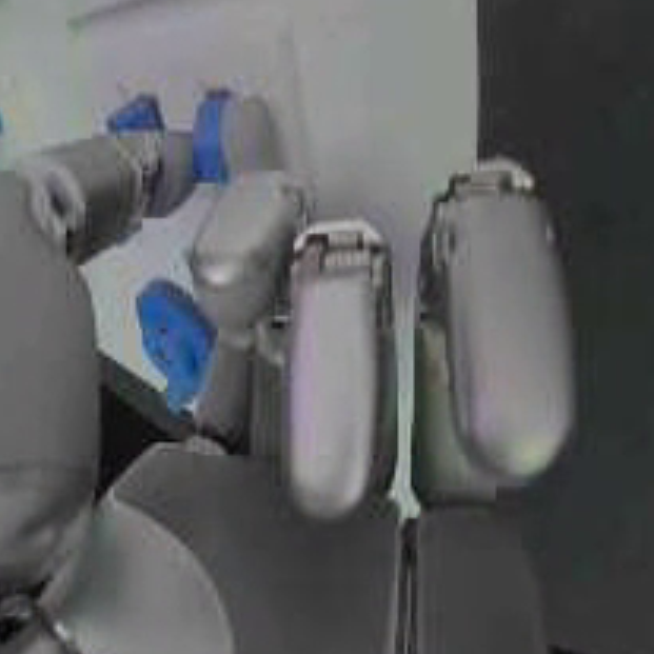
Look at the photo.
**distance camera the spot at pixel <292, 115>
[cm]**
Looks like 12.1 cm.

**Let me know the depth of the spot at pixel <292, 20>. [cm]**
Depth: 10.7 cm.

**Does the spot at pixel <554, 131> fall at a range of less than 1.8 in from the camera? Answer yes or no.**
No

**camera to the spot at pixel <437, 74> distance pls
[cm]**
About 10.2 cm from the camera.

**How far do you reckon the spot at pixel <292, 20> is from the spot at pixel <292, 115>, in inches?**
~0.9 in

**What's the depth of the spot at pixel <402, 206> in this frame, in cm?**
12.9 cm, roughly.

